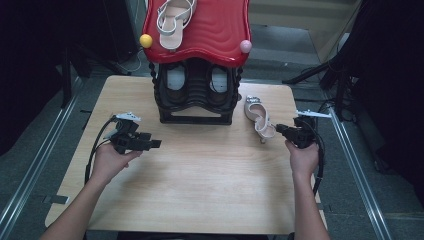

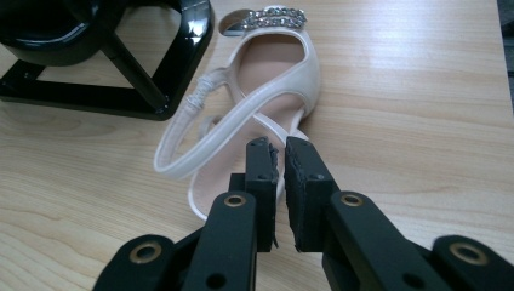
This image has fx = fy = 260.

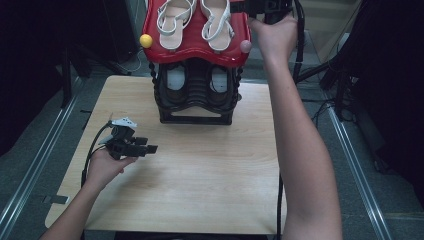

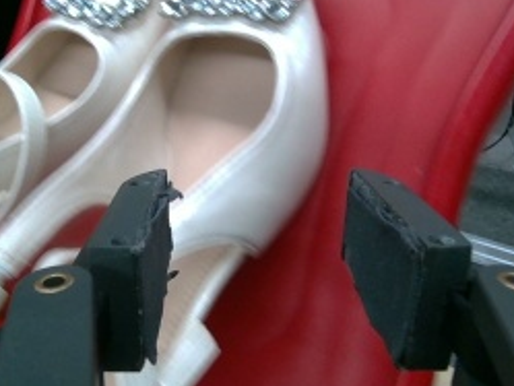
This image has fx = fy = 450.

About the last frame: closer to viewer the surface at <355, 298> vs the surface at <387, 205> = The surface at <387, 205>.
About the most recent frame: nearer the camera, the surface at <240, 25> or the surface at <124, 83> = The surface at <240, 25>.
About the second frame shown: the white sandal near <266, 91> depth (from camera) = 0.168 m.
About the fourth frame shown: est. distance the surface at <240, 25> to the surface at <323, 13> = 0.052 m.
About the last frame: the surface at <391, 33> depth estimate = 0.189 m.
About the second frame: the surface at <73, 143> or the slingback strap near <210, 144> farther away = The surface at <73, 143>.
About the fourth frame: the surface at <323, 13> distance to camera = 0.201 m.
